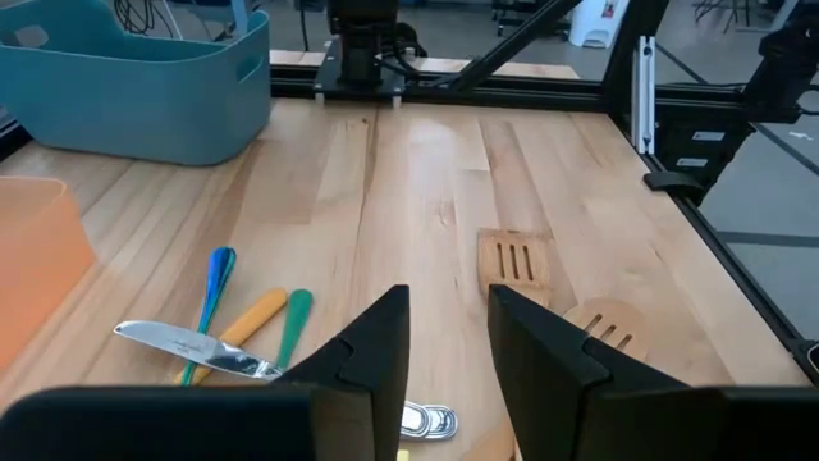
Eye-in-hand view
Query: If a grasp were aimed at the exact centre of this view, on which side of the gripper would the blade be, left or right?
Result: left
Query: Assuming grippers parked at each side edge of the image and the closer one picks things up, will the left gripper pick up the blade?
Result: yes
